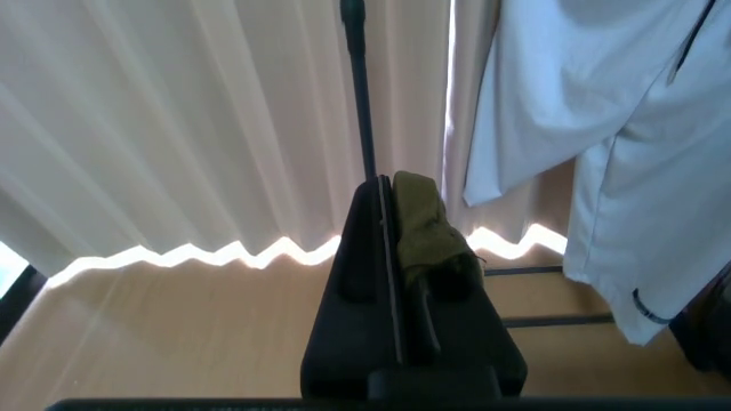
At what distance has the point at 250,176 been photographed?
103.0cm

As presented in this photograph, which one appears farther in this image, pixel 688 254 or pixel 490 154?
pixel 490 154

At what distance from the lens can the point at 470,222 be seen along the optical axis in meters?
1.097

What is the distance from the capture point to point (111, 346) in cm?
109.8

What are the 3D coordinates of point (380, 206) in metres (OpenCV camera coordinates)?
(0.005, 0.000, 0.103)

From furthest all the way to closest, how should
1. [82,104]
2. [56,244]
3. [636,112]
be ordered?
[56,244] > [82,104] > [636,112]

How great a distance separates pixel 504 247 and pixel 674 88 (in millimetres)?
709

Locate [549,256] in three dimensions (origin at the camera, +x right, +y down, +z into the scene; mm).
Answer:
(557, 145, 1095)

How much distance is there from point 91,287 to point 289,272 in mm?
678

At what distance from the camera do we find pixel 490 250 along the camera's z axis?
113.2cm

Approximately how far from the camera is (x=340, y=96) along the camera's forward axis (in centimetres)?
78.1

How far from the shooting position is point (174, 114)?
83.6 centimetres

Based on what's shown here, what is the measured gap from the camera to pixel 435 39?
26.72 inches

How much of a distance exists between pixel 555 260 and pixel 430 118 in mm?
612

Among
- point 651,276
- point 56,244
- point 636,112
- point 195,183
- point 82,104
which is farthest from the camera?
point 56,244

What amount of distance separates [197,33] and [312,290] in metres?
0.747

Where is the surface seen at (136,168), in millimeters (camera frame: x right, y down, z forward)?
(-576, -100, 954)

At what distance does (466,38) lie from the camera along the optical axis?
66.5cm

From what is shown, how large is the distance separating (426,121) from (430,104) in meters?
0.045

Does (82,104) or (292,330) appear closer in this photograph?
(82,104)

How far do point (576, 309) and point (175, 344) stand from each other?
1121 mm

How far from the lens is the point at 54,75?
0.770 m

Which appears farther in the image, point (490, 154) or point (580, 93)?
point (490, 154)
